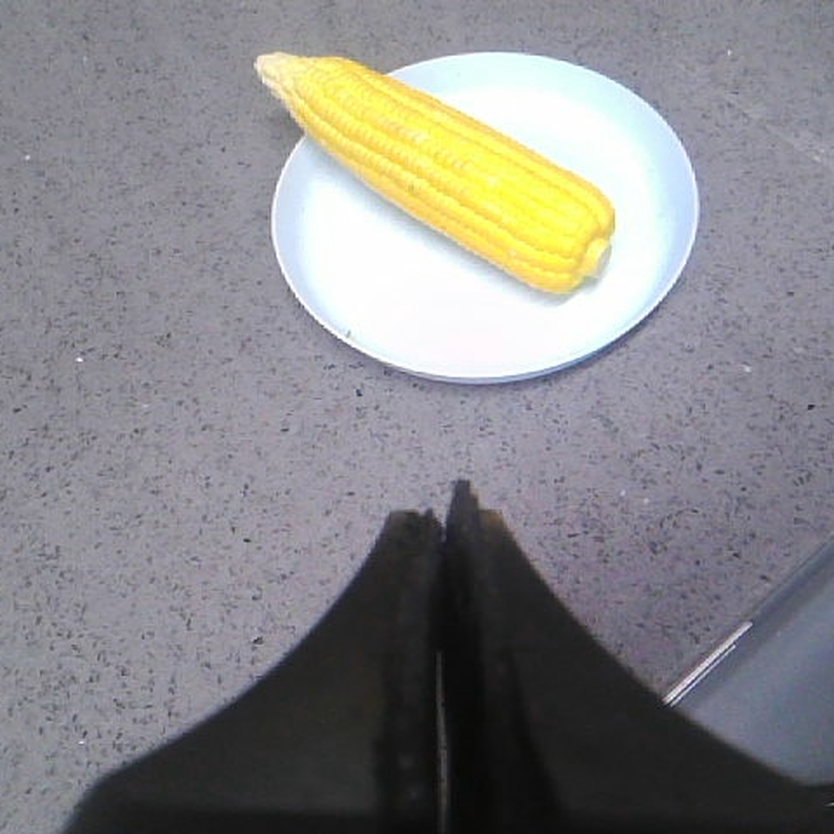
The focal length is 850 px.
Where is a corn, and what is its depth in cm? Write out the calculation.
Location: (503, 200)
Edges: (403, 208), (458, 111)
Span in pixels = sqrt((458 - 403)**2 + (208 - 111)**2) = 112 px
Physical span ~ 4.5 cm
Distance = focal length * physical span / span in pixels = 850 * 4.5 / 112 = 34.2 cm
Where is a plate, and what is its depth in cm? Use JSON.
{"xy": [402, 294], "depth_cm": 36.5}
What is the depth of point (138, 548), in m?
0.319
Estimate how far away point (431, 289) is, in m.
0.366
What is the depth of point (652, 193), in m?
0.379
